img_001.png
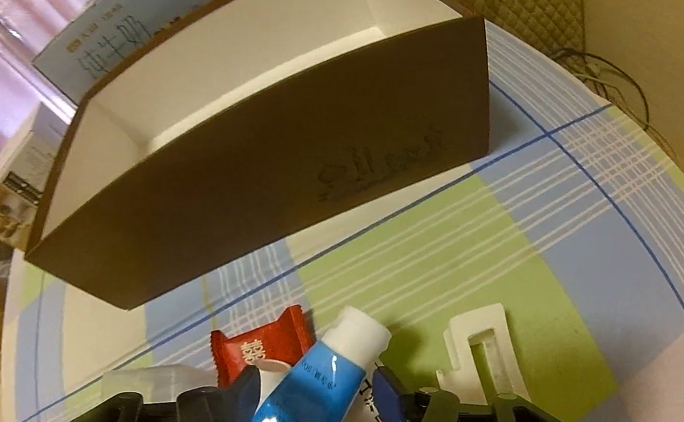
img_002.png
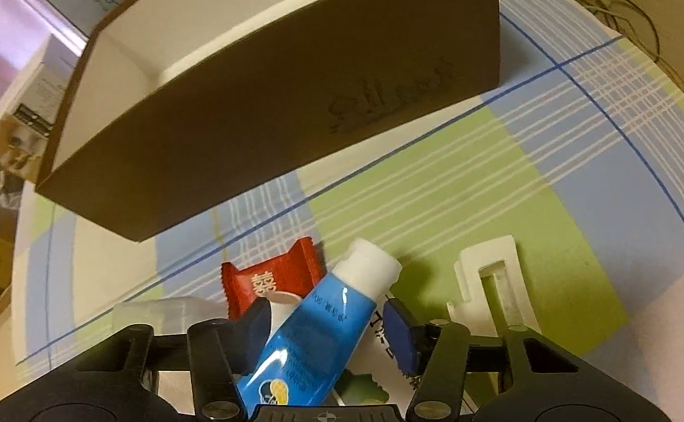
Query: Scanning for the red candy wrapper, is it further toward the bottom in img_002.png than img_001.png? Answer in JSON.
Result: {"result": "no"}
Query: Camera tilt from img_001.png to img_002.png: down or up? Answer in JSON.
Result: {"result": "down"}
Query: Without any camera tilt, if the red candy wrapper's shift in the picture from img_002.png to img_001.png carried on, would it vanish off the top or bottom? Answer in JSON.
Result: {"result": "bottom"}
